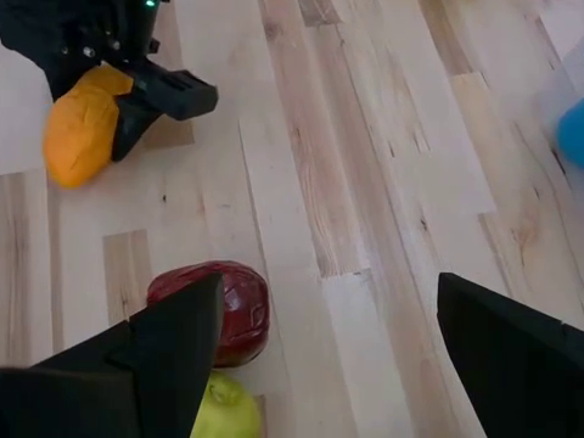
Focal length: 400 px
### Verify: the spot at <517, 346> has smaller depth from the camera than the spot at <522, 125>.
Yes.

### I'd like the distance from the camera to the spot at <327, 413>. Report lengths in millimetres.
305 mm.

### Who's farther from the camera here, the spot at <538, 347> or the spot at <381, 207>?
The spot at <381, 207>.

